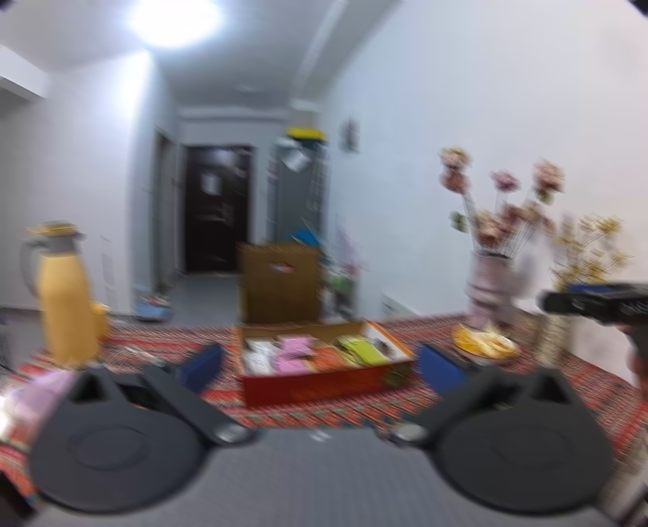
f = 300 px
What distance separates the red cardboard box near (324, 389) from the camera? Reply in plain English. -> It's roughly 50 cm from the lens.
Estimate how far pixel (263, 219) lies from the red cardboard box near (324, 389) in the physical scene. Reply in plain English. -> Estimated: 461 cm.
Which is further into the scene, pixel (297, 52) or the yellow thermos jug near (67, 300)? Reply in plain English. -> Pixel (297, 52) is farther.
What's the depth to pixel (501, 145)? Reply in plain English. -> I'd estimate 87 cm.
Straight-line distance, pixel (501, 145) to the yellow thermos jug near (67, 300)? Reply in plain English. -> 134 cm or so.
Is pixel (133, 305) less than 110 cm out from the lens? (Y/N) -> N
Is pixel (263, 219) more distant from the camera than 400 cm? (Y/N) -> Y
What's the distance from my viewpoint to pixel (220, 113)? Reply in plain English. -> Maybe 412 cm.
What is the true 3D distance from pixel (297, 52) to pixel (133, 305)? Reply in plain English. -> approx 302 cm
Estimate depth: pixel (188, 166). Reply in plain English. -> That's 437 cm.
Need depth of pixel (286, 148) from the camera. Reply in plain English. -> Around 308 cm.
